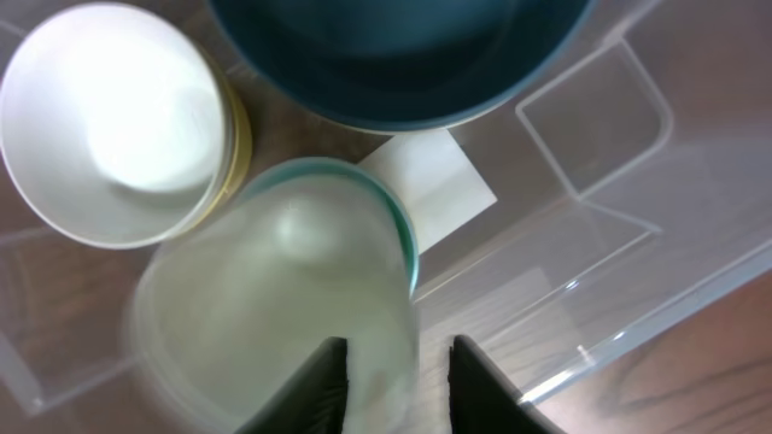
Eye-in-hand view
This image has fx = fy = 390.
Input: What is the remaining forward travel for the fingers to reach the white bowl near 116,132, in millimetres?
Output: 166 millimetres
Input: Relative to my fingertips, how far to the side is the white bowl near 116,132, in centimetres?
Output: 16.7 centimetres to the left
